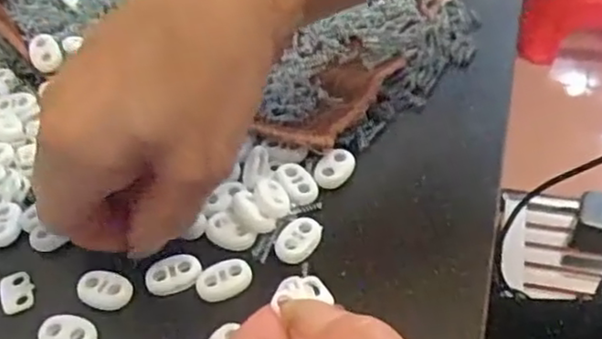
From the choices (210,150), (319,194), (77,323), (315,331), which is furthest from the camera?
(319,194)

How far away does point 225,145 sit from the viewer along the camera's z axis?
232mm

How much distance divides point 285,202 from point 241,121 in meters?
0.059

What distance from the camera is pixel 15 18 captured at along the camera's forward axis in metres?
0.399

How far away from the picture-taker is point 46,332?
25.5 centimetres

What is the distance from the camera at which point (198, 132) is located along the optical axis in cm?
22.7

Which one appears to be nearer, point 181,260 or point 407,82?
point 181,260

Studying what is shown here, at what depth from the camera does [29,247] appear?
28.9 cm

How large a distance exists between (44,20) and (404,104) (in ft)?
0.724

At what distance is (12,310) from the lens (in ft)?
0.879

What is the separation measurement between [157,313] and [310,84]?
14.0 cm

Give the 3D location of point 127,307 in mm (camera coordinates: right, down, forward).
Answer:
(-69, 55, 263)

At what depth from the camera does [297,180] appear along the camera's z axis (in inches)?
11.57

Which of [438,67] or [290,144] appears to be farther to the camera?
[438,67]

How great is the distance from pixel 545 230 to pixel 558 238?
0.056ft

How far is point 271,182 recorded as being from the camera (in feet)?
0.953

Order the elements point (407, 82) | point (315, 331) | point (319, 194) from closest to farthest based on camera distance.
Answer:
point (315, 331)
point (319, 194)
point (407, 82)

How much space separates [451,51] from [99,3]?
8.46 inches

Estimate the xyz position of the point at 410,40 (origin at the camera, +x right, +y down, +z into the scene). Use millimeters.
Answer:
(59, -69, 356)

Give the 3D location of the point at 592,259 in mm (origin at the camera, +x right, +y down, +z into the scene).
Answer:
(334, 104, 763)

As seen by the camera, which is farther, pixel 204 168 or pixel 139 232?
pixel 139 232

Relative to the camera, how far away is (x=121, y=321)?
0.260 m

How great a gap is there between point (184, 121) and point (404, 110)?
0.140 meters
